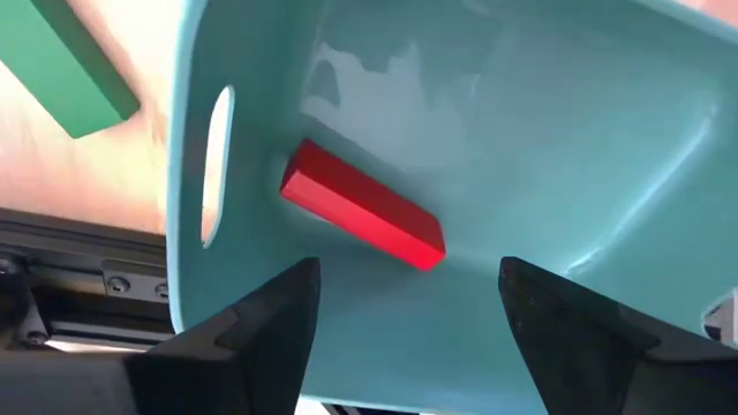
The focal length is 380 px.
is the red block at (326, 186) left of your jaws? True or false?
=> true
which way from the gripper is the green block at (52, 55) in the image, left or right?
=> left
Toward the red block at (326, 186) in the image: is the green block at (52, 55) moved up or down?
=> down
